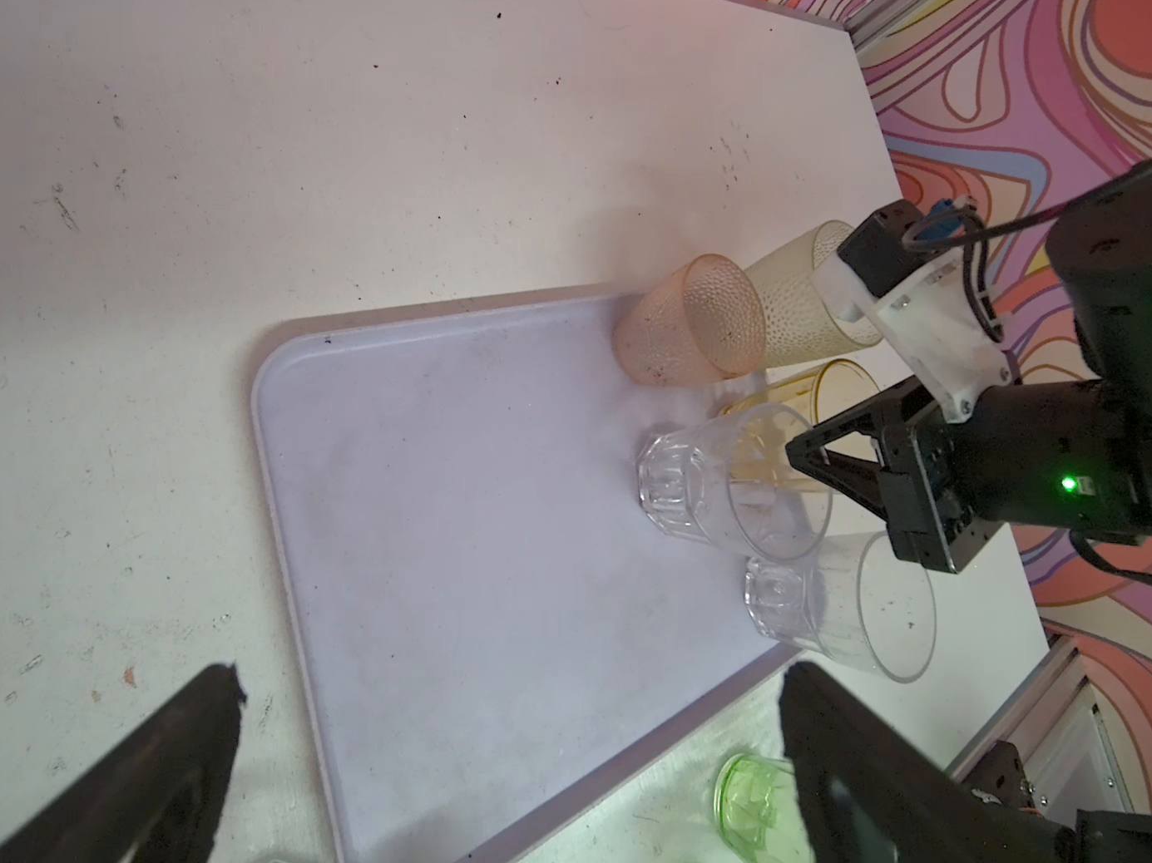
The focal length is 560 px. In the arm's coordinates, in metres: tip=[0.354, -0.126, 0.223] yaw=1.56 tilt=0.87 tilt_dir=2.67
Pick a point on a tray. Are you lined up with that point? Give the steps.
Tray: at (524, 638)
Where the gripper would land, going straight down: (302, 610)
Error right in the picture: about 0.124 m
Error up in the picture: about -0.019 m
Picture right, in the arm's axes = (cos(yaw), sin(yaw)) = (cos(1.56), sin(1.56)) = (0.011, 1.000)
Picture up, in the arm's axes = (-sin(yaw), cos(yaw)) = (-1.000, 0.011)
Move = error right * picture right + error up * picture up = 0.124 * (0.011, 1.000) + (-0.019) * (-1.000, 0.011) = (0.020, 0.124) m
Goal = tip + move = (0.354, -0.126) + (0.020, 0.124) = (0.374, -0.002) m
Length of the move = sqrt(0.020^2 + 0.124^2) = 0.126 m
Lined up (within 0.02 m)? 0.126 >= 0.02, so no
